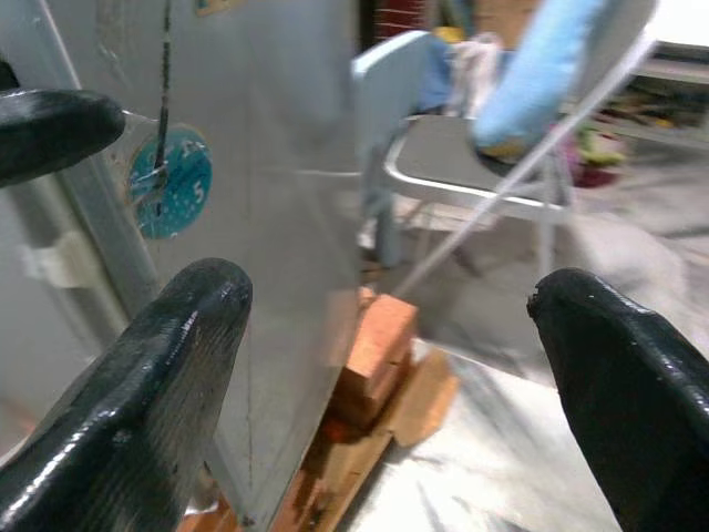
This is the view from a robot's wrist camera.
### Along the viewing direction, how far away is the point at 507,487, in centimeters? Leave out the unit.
81.8

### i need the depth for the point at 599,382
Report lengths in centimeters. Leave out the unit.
7.9

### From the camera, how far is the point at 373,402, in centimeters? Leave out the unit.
82.9

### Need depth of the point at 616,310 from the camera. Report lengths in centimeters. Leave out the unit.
7.7

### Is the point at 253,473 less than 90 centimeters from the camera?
yes

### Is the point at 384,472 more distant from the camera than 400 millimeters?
yes

